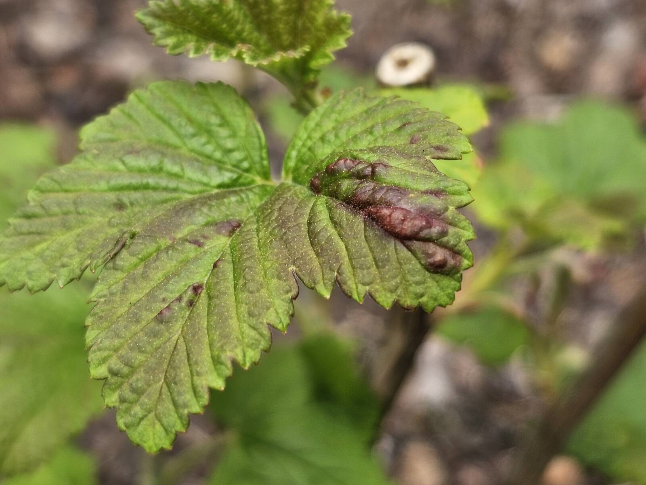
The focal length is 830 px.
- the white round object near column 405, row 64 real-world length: 1.0cm
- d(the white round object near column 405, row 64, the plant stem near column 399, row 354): 5.8cm
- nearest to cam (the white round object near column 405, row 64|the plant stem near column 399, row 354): the white round object
